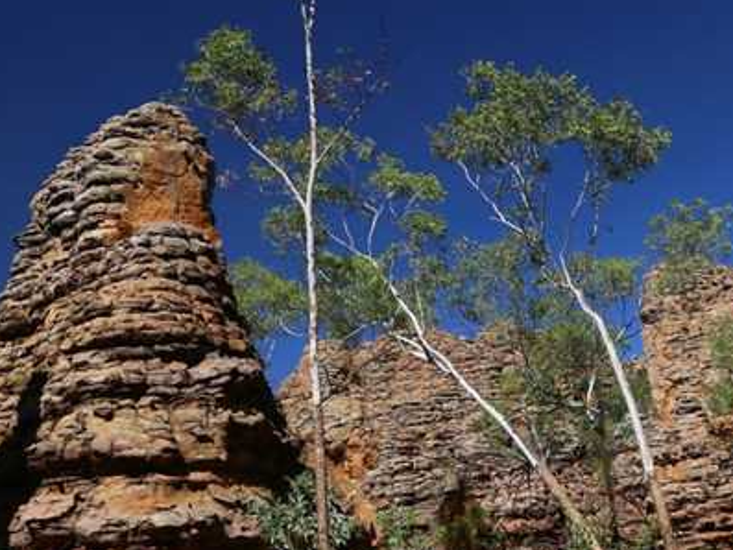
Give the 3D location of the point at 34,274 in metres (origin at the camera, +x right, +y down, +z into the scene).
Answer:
(-7.30, -0.02, 19.51)

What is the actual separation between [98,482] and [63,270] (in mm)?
5264

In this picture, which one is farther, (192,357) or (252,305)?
(252,305)

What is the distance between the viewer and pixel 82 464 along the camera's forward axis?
15219 millimetres

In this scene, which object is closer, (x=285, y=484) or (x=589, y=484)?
(x=285, y=484)

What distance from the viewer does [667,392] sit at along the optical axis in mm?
37449

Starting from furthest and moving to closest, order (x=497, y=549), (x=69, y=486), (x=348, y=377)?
(x=348, y=377) > (x=497, y=549) > (x=69, y=486)

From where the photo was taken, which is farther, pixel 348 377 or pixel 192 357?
pixel 348 377

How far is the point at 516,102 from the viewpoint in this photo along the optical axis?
2313 cm

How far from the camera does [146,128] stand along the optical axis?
19653 millimetres

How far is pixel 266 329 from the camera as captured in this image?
37.3m

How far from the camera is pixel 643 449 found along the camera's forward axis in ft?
59.0

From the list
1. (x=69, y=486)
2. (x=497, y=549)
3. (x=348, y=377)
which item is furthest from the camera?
(x=348, y=377)

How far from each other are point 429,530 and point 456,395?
5768 mm

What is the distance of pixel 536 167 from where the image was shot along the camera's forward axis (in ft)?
76.6

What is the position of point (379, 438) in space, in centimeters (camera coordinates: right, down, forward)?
(39, 581, 3316)

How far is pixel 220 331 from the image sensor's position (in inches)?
678

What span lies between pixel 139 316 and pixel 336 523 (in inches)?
200

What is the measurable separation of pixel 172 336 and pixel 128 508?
3.27 metres

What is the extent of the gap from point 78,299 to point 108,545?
208 inches

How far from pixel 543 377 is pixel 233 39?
53.4ft

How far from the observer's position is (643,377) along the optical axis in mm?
38244

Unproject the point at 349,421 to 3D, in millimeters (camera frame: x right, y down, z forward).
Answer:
(-682, 5372, 33982)
